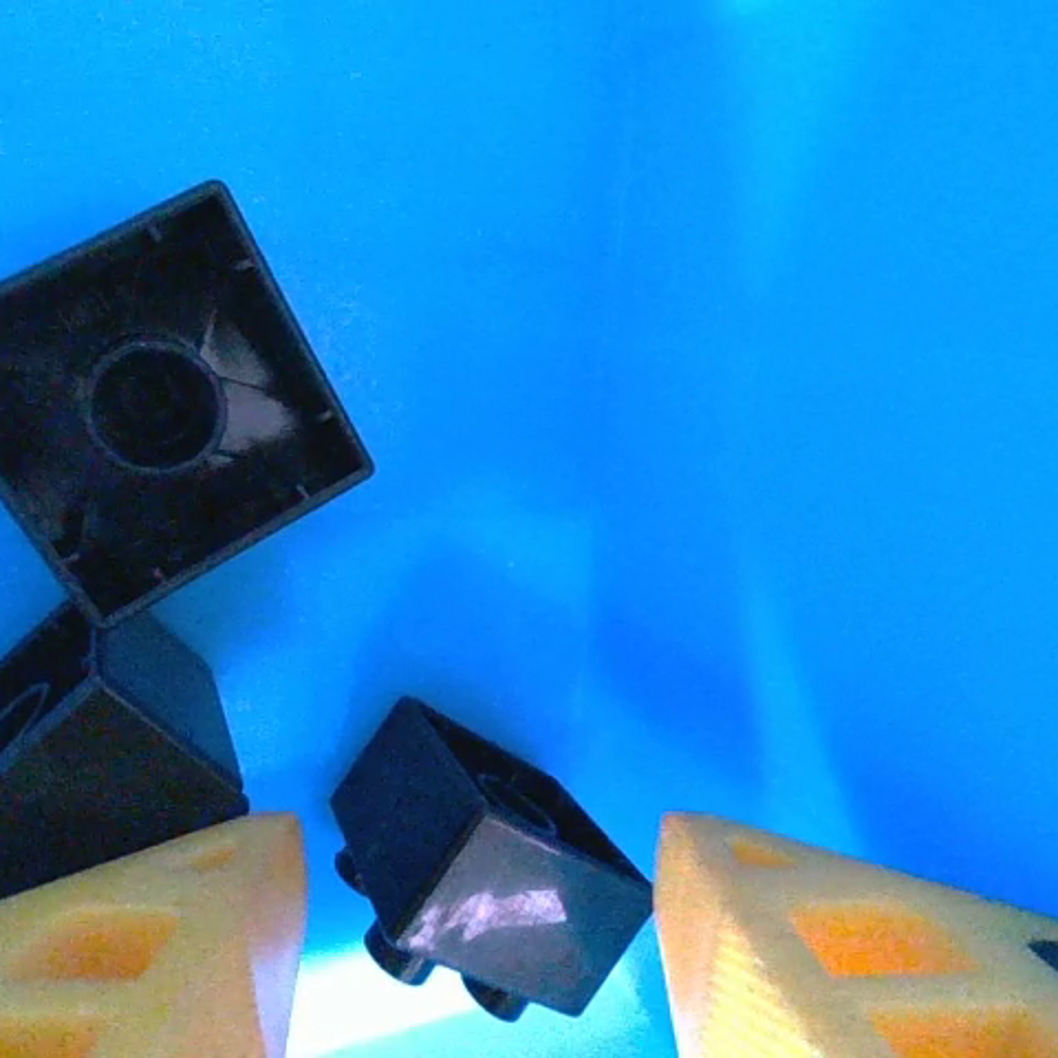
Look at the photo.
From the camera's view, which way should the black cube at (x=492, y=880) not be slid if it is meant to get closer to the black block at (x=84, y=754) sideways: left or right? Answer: right
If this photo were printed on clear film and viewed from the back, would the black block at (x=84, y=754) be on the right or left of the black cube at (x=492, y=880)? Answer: right
